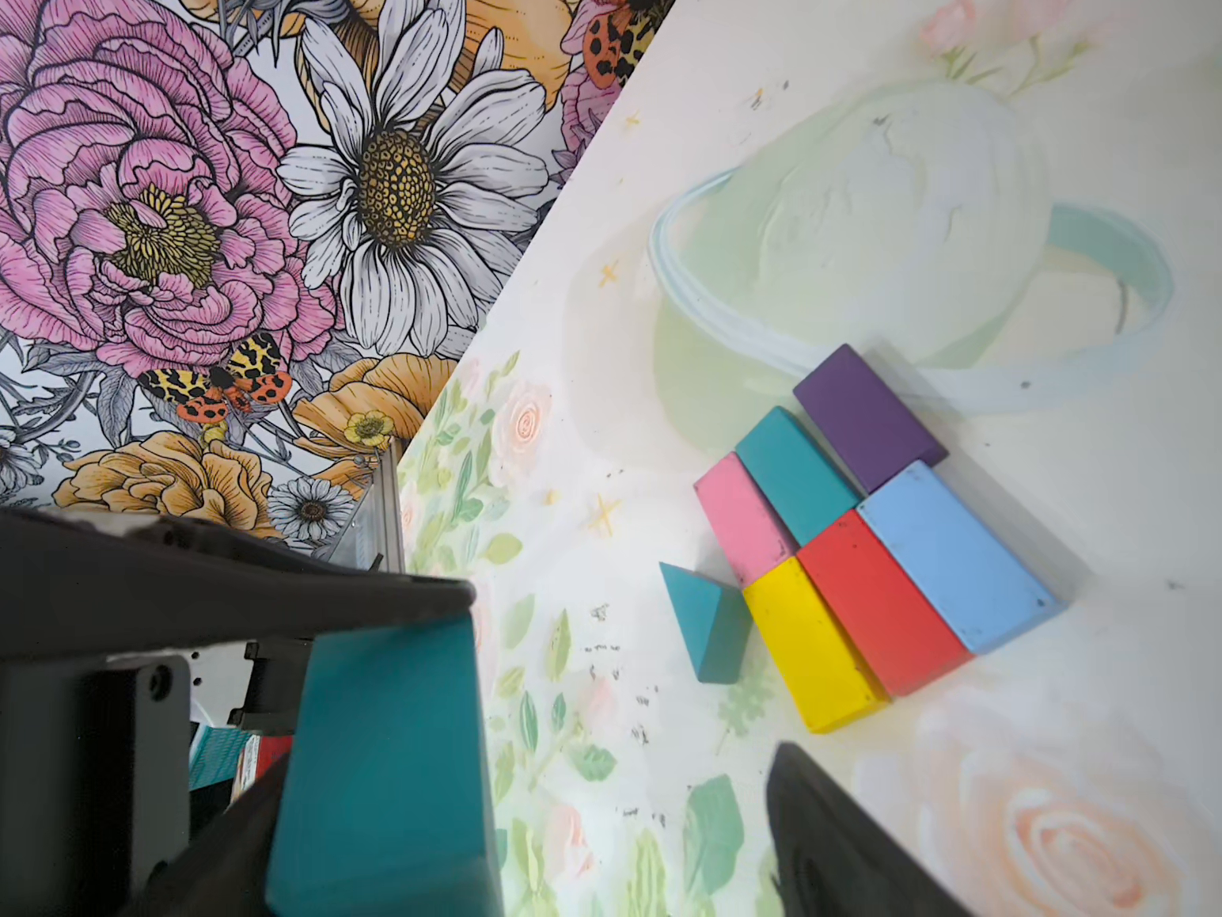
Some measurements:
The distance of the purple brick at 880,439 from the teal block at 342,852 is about 0.226 m.
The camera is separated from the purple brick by 0.216 m.
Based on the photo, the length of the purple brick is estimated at 0.056 m.
